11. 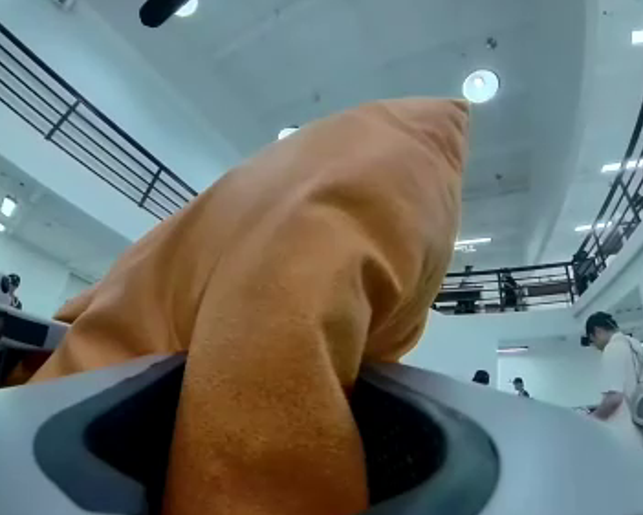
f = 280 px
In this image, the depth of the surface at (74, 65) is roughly 2.42 meters.
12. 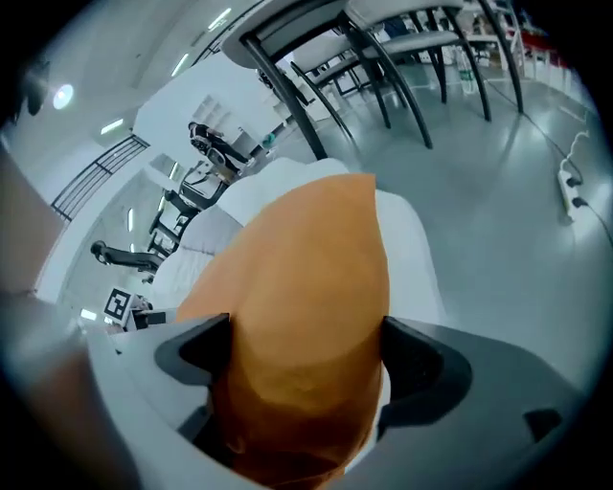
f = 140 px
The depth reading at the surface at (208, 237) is 0.56 meters.
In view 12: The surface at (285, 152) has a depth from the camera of 1.58 meters.
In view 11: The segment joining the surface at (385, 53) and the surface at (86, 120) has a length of 4.78 meters.
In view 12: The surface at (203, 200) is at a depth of 3.08 meters.
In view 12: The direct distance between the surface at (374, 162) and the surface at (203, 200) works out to 3.84 meters.
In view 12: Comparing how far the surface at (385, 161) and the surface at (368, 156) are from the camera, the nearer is the surface at (385, 161).
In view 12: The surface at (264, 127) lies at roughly 2.98 meters from the camera.
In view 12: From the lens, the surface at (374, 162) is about 0.59 meters away.
